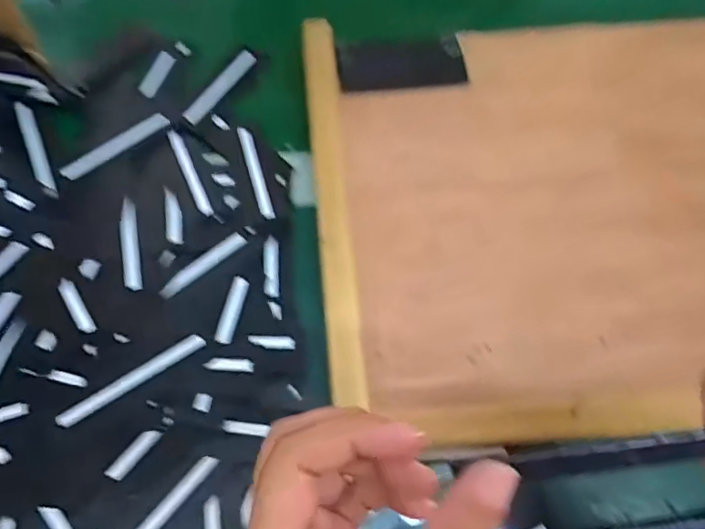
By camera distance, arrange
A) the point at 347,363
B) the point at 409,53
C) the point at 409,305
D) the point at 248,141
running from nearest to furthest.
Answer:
1. the point at 347,363
2. the point at 409,305
3. the point at 248,141
4. the point at 409,53

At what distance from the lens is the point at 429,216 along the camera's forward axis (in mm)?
367

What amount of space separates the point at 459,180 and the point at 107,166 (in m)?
0.238

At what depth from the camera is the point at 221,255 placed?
32.2 centimetres

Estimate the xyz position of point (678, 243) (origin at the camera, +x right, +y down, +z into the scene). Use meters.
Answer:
(0.210, -0.014, 0.373)

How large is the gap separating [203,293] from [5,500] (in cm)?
13.9

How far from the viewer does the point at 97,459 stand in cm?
26.1

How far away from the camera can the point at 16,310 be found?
293mm

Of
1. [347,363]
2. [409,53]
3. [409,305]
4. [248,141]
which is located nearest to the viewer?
[347,363]

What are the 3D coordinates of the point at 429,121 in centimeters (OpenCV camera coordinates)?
(5.4, -10.2, 39.6)

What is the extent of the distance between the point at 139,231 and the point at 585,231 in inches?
11.22

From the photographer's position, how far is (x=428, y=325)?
330 millimetres

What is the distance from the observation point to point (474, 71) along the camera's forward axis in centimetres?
41.1

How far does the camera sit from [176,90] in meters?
0.395

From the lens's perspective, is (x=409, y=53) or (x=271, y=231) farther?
(x=409, y=53)

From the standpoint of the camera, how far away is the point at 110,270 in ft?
1.014

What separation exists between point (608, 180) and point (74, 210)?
1.169ft

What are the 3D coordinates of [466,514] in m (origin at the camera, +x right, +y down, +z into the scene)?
(0.032, 0.071, 0.158)

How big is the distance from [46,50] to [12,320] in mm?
216

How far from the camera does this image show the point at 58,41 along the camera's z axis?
0.393 metres

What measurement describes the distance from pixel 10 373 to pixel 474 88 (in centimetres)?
35.5

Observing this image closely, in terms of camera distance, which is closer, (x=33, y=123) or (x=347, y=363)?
(x=347, y=363)

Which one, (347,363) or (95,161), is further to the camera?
(95,161)
